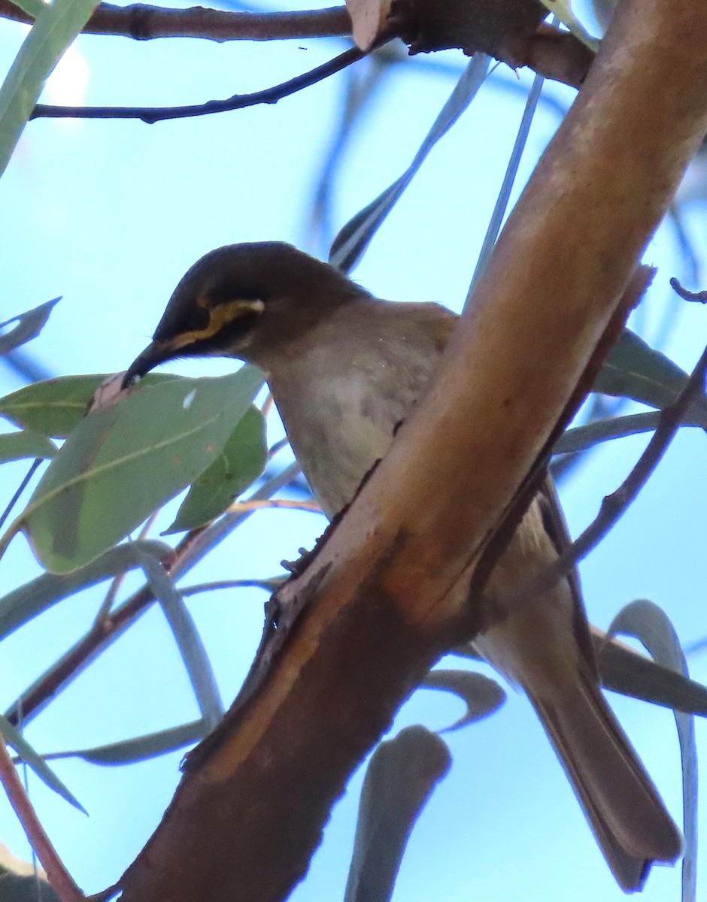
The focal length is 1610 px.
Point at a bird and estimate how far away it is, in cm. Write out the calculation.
Pixel: (354, 427)
Opposite edges: (228, 246), (679, 855)
Size in pixels = sqrt((679 - 228)^2 + (855 - 246)^2) = 758 px
Actual size ≈ 16.9 cm
Depth = focal length * actual size / size in pixels = 1610 * 16.9 / 758 = 35.9 cm
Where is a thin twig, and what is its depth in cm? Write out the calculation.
Pixel: (201, 109)
Opposite edges: (30, 117), (365, 52)
Size in pixels = sqrt((365 - 30)^2 + (117 - 52)^2) = 341 px
Actual size ≈ 6.6 cm
Depth = focal length * actual size / size in pixels = 1610 * 6.6 / 341 = 31.2 cm
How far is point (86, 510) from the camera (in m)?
0.265
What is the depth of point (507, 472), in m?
0.234
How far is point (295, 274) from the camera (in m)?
0.399
